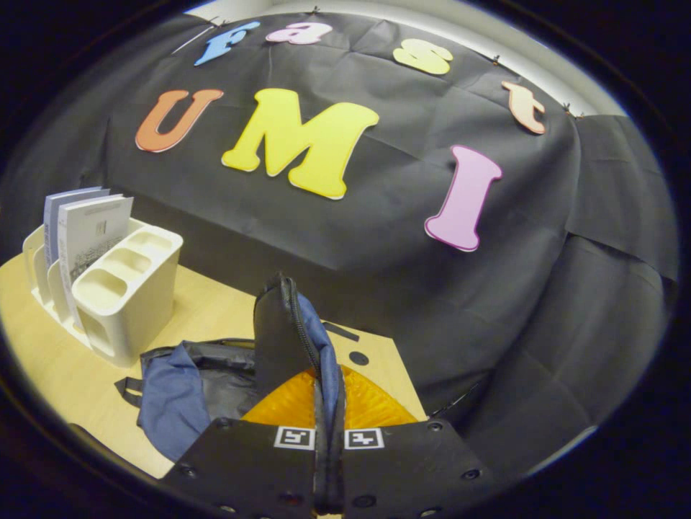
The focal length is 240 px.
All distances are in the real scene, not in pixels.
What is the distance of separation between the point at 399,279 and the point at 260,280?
376 millimetres

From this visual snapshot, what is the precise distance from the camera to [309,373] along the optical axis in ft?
0.388

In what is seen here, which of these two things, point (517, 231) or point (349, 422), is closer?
point (349, 422)

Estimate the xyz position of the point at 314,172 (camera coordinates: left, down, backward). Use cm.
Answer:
(7.1, -24.5, -54.7)

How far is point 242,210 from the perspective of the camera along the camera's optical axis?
1.855 ft

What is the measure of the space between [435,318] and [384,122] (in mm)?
618

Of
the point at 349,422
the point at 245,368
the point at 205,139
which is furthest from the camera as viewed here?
the point at 205,139

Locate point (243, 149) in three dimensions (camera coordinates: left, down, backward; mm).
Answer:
(260, -340, -527)

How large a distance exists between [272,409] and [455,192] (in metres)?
0.614

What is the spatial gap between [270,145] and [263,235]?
272 mm

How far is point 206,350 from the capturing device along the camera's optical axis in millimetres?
315

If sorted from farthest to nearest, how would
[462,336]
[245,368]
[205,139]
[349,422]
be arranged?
[462,336] > [205,139] > [245,368] > [349,422]

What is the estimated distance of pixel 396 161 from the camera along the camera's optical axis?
53.4cm

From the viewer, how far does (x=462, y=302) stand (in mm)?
606

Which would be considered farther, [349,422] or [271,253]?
[271,253]

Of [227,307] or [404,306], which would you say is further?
[404,306]

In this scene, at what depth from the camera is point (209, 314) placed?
1.562 ft

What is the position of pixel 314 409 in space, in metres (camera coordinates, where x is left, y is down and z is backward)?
(0.012, 0.072, -0.081)

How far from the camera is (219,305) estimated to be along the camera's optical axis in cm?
52.9

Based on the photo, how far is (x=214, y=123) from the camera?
0.483 meters

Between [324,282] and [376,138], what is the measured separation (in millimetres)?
443

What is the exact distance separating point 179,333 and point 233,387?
0.630ft

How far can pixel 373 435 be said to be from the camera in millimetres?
58
